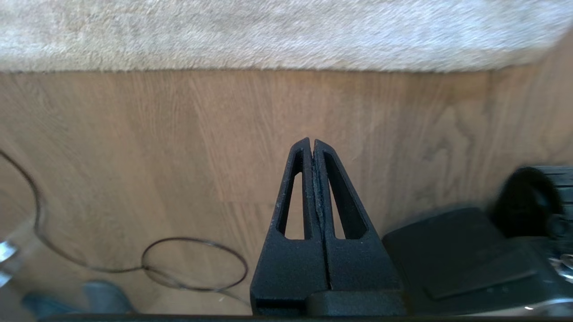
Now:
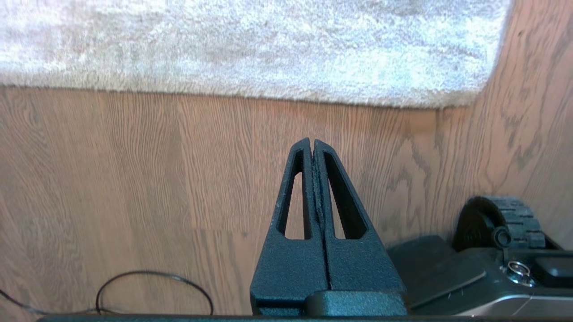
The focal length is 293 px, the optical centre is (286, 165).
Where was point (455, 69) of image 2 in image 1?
[521, 20]
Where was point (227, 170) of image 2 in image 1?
[248, 146]
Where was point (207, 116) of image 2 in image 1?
[222, 92]
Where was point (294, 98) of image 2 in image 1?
[317, 68]
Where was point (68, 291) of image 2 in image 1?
[116, 253]
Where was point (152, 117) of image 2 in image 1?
[165, 96]
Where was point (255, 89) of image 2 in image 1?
[272, 59]
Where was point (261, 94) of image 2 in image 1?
[279, 64]
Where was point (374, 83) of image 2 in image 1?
[413, 45]
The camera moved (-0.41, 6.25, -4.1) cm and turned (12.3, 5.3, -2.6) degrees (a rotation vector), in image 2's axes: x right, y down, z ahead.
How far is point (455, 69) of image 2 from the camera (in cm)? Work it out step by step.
Same point in image 1: (521, 20)
Lens distortion: small
Corrected for the turn = (521, 20) rotated by (-12.3, -5.3, 2.6) degrees = (469, 107)
Shift in y = 107 − 69 = 38 px
Pixels from centre = 107 − 165 = -58 px
Depth = (focal length × move down − pixels from centre × move ahead) / shift = (293 × 6.25 − (-58) × (-4.1)) / 38 = (1831.25 − 237.8) / 38 = 1593.45 / 38 = 41.9 cm
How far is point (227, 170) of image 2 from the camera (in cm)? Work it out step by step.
Same point in image 1: (248, 146)
Lens distortion: small
Corrected for the turn = (248, 146) rotated by (-12.3, -5.3, 2.6) degrees = (219, 207)
Shift in y = 207 − 170 = 37 px
Pixels from centre = 207 − 165 = 42 px
Depth = (focal length × move down − pixels from centre × move ahead) / shift = (293 × 6.25 − 42 × (-4.1)) / 37 = (1831.25 − (-172.2)) / 37 = 2003.45 / 37 = 54.1 cm
